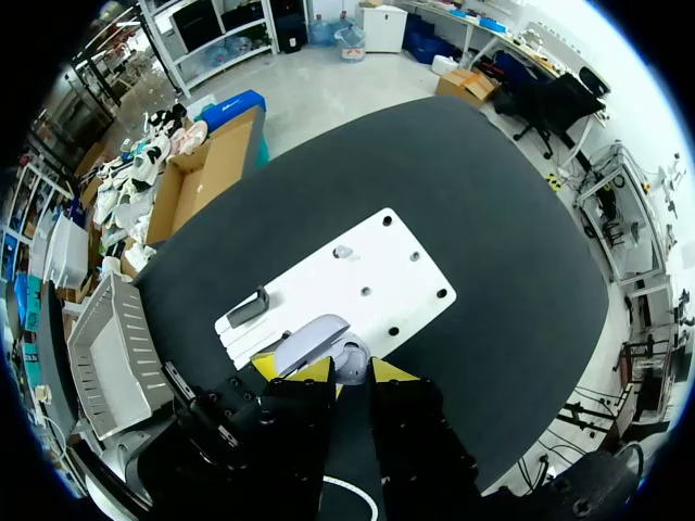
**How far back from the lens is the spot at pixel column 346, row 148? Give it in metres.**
0.348 m.

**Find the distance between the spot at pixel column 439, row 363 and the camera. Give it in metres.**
0.272 m.

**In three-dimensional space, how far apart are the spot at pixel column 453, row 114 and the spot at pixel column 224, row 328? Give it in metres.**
0.592 m.

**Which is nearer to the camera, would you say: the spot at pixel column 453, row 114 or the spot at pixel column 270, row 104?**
The spot at pixel column 453, row 114.

